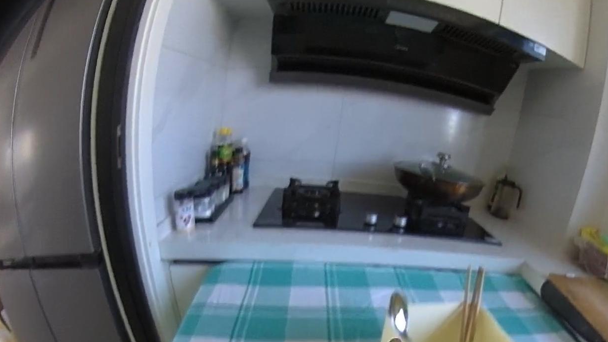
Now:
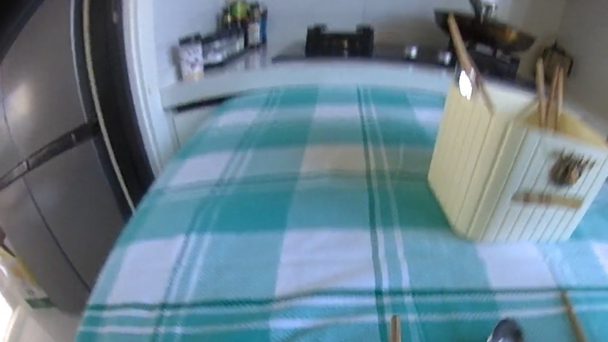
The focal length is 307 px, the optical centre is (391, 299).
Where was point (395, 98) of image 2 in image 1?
[356, 276]
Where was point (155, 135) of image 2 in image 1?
[154, 285]
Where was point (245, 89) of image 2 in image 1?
[232, 257]
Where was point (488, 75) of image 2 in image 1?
[437, 238]
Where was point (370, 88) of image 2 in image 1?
[335, 265]
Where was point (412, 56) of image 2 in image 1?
[372, 222]
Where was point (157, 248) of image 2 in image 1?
out of view
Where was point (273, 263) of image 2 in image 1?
out of view
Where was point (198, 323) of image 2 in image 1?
out of view
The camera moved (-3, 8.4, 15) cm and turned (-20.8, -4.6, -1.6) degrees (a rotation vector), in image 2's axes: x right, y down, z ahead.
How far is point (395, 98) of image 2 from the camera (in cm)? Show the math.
In image 1: (356, 276)
Lens distortion: too large to triangulate
Estimated depth ≈ 50.5 cm
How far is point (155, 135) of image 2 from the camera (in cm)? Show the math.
In image 1: (154, 285)
Lens distortion: too large to triangulate
Estimated depth ≈ 44.3 cm
